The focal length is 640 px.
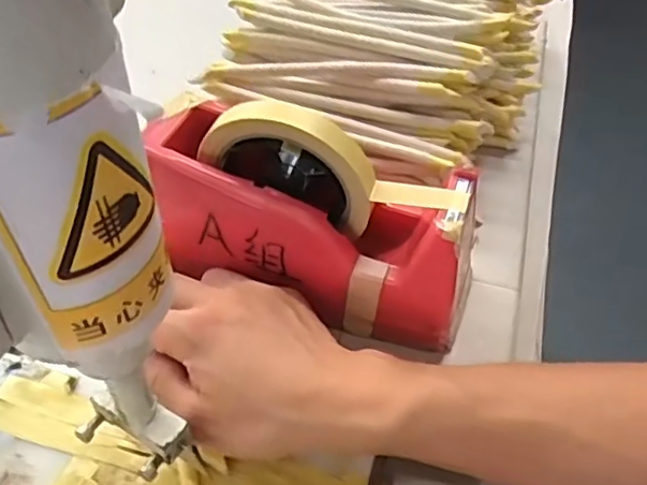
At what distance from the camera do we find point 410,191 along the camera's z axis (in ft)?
1.13

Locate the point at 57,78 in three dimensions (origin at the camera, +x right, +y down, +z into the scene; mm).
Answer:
(-59, -36, 144)

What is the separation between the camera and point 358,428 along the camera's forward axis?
305 mm

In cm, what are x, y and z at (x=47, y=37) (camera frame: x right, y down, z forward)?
(-5.8, -4.3, 13.8)

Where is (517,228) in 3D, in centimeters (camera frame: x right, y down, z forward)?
(13.9, -1.0, 45.0)

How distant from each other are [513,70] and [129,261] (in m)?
0.39

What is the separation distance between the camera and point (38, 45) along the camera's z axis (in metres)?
0.14

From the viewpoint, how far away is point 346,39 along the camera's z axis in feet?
1.46

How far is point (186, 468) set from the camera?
319mm

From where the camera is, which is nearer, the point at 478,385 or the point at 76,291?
the point at 76,291

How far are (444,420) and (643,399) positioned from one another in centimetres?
10.2

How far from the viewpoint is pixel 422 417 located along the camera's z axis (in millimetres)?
307

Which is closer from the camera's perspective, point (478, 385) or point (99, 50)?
point (99, 50)

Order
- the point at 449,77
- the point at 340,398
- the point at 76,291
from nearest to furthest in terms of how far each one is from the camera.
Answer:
1. the point at 76,291
2. the point at 340,398
3. the point at 449,77

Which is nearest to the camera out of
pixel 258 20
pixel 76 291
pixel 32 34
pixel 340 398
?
pixel 32 34

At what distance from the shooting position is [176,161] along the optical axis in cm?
35.2

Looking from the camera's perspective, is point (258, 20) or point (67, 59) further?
point (258, 20)

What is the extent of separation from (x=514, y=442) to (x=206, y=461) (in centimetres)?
15.5

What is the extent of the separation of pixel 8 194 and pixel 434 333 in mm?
261

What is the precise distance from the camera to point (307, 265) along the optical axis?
0.36 metres

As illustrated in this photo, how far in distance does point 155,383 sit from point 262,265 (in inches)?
3.42

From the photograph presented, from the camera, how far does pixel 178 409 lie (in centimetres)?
31.4

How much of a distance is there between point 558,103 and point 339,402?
419 mm
